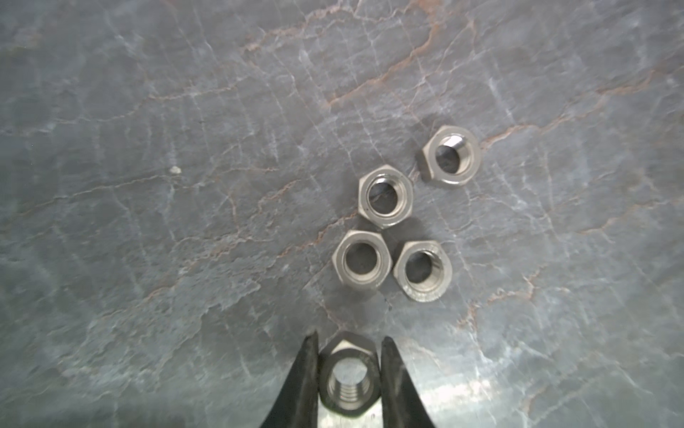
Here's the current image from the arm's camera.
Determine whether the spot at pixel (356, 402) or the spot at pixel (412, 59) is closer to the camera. the spot at pixel (356, 402)
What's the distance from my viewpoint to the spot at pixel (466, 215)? about 115 mm
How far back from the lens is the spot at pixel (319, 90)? about 114 mm
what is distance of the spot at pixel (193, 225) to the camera about 112 mm
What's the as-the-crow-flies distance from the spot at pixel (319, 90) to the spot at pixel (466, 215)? about 90 mm
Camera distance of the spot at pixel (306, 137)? about 114 mm
